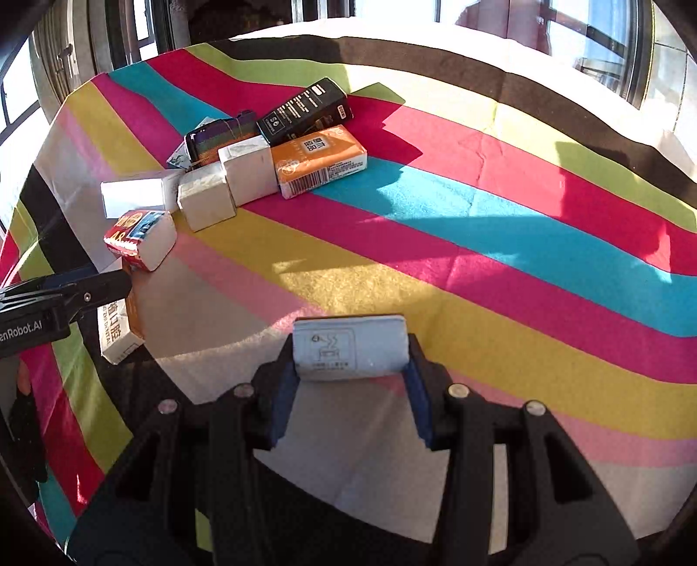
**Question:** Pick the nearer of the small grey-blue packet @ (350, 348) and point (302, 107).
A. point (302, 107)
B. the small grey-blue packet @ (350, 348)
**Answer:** B.

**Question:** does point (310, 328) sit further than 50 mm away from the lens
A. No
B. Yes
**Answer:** B.

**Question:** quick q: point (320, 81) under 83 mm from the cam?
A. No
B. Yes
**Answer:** A.

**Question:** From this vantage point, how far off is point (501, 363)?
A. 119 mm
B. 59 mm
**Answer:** A.

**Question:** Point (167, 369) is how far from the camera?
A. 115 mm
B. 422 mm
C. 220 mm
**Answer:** A.

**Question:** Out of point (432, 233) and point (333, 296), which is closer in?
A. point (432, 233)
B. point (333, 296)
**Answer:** B.

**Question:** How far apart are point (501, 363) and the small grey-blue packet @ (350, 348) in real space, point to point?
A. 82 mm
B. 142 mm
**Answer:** A.

